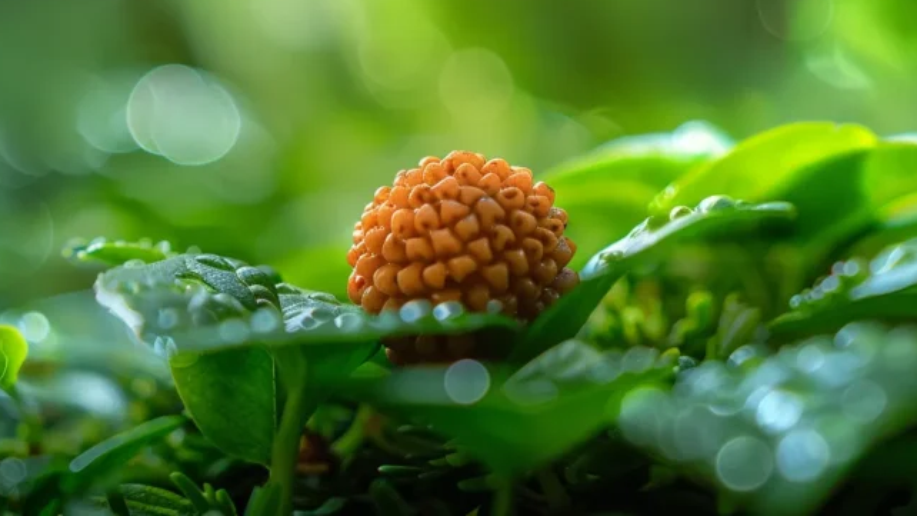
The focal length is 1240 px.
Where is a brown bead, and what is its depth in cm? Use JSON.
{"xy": [457, 247], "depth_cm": 8.7}
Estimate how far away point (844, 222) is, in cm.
10.7
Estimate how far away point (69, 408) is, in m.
0.12
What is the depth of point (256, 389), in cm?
8.1
